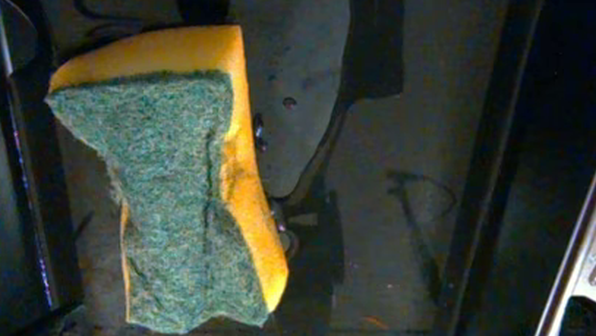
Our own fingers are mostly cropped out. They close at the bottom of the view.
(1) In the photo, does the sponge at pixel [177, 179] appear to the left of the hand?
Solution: Yep
